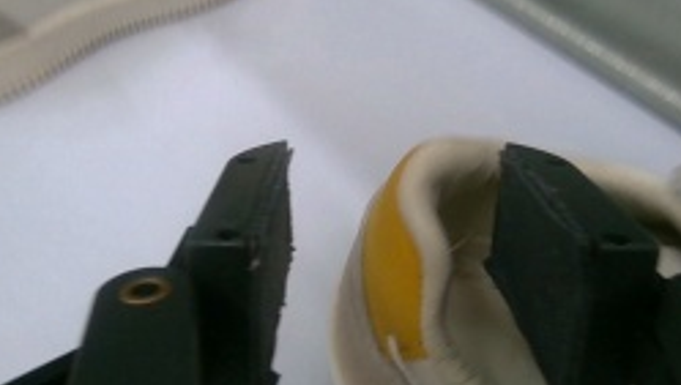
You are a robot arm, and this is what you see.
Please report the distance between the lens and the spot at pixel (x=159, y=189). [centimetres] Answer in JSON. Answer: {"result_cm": 18.3}
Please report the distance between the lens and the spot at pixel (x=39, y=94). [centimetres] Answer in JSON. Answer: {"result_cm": 20.7}
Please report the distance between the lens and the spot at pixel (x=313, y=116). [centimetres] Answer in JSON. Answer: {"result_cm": 19.4}
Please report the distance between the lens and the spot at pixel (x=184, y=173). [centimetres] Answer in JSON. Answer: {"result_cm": 18.6}
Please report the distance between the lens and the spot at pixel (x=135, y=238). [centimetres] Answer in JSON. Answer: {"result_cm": 17.4}
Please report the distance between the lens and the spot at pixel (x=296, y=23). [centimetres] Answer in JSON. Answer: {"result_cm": 21.8}
